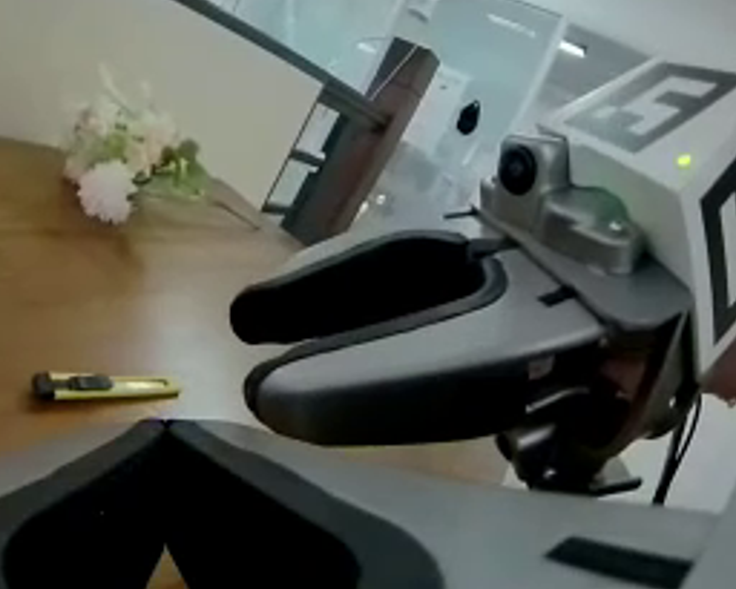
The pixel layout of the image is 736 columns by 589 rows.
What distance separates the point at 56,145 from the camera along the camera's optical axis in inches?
17.59

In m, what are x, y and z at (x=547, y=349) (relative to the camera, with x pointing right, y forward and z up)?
(0.049, 0.128, -0.015)

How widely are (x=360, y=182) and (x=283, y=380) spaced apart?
1548 mm

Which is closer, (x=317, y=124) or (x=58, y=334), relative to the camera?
(x=58, y=334)

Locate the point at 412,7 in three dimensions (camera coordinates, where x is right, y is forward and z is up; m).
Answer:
(0.211, 1.288, 0.896)

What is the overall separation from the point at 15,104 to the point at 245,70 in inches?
16.89

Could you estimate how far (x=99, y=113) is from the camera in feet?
1.14

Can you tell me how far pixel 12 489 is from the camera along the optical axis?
0.182 feet

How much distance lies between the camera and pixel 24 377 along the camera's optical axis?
0.601 ft

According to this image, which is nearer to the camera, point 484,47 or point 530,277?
point 530,277

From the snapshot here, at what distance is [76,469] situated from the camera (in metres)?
0.07

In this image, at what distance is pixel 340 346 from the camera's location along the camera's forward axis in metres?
0.13

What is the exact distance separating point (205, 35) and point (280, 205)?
0.77 metres

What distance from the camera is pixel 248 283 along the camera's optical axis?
457 mm

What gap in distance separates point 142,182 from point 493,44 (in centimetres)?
336.4

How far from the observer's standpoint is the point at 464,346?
13.0 cm

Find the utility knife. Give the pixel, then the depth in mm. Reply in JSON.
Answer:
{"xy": [107, 392], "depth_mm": 212}

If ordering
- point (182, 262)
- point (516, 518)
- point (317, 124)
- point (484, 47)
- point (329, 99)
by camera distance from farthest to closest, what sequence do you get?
point (484, 47)
point (317, 124)
point (329, 99)
point (182, 262)
point (516, 518)
